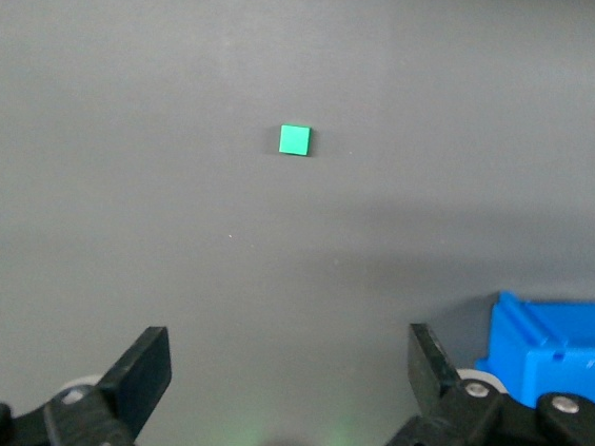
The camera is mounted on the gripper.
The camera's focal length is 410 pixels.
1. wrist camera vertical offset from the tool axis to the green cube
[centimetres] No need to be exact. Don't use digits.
Ten centimetres up
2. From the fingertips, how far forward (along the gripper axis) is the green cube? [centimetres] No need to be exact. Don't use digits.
Thirty-eight centimetres
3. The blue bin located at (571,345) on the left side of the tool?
No
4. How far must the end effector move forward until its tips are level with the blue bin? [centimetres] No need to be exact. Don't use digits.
Thirty centimetres
